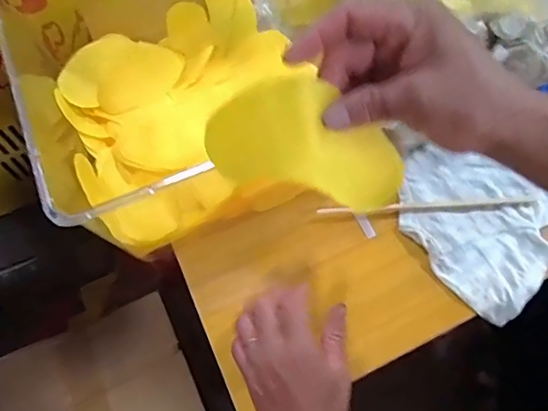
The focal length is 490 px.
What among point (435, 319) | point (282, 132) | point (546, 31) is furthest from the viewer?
point (546, 31)

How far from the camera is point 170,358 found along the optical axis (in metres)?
0.77

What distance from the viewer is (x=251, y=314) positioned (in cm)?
40.8

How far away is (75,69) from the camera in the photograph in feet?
1.80

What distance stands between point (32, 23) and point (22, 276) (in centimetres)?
57.2

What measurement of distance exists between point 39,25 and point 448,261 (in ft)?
2.07

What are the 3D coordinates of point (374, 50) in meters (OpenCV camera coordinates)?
(0.056, -0.086, 0.266)

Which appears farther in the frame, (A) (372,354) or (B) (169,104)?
(B) (169,104)

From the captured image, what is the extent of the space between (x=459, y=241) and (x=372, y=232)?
0.09 m

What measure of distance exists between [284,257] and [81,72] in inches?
11.68

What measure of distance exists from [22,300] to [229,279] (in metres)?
0.76

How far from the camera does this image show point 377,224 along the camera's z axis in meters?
0.49

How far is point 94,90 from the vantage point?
0.55 metres

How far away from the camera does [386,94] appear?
0.25 metres

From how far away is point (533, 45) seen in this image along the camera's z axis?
0.54 m

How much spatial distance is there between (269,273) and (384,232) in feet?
0.40

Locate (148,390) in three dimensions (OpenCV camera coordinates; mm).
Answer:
(-182, 273, 746)

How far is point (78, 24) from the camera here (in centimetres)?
74.0

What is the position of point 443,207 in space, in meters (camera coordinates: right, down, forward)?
(0.177, 0.002, 0.492)

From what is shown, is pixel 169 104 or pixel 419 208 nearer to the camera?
pixel 419 208

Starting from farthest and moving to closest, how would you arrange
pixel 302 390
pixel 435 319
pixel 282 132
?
1. pixel 435 319
2. pixel 302 390
3. pixel 282 132

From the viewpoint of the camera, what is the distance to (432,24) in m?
0.24

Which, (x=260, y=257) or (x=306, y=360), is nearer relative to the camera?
(x=306, y=360)
